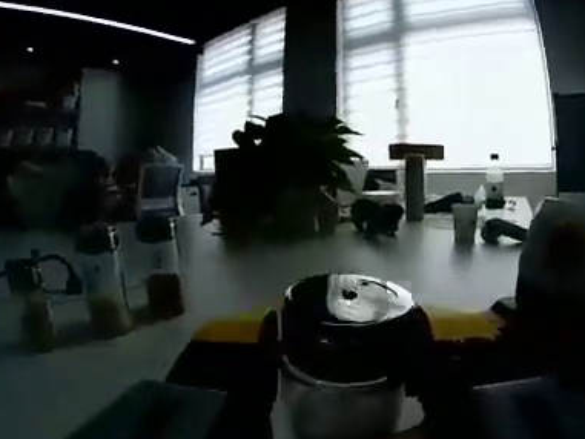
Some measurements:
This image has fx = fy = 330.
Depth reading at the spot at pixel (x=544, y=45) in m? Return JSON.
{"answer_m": 1.43}
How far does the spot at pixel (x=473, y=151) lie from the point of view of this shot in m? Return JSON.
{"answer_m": 1.94}
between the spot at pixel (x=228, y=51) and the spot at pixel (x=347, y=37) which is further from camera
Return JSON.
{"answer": "spot at pixel (x=228, y=51)"}
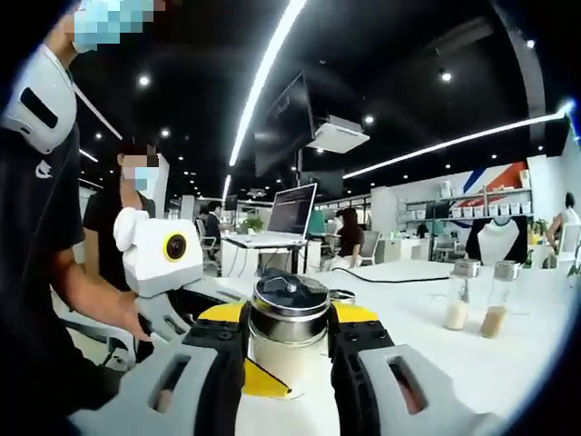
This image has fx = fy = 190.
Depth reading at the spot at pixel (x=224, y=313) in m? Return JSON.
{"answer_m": 0.09}
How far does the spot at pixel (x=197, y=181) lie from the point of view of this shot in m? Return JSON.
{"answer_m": 6.19}
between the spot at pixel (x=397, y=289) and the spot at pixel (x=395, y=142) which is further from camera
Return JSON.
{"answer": "spot at pixel (x=395, y=142)"}
